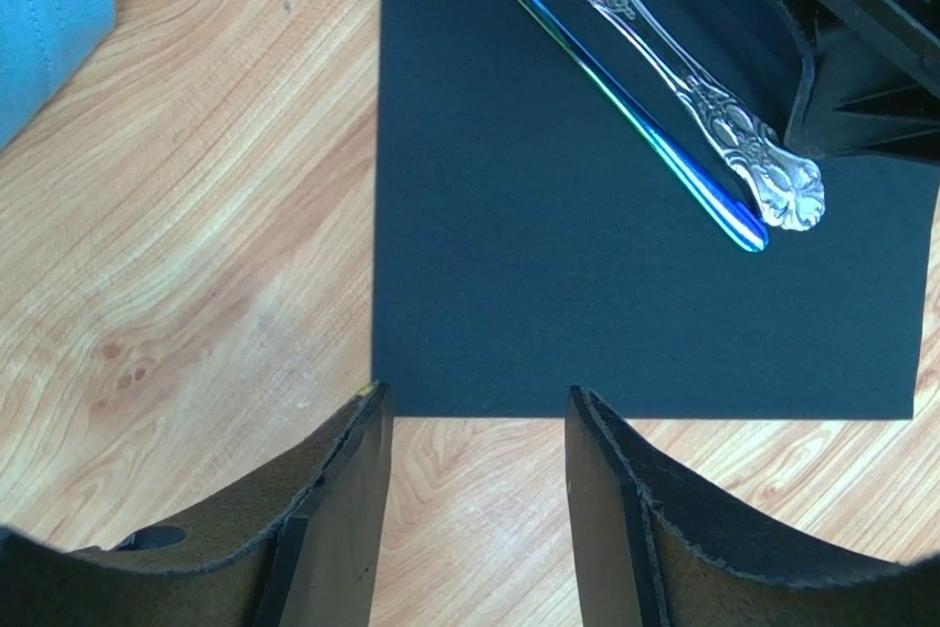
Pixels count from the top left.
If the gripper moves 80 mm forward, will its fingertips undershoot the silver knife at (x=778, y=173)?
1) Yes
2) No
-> 1)
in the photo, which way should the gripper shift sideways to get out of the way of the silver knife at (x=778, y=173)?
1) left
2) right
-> 1)
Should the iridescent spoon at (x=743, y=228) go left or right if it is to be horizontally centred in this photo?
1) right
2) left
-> 2)
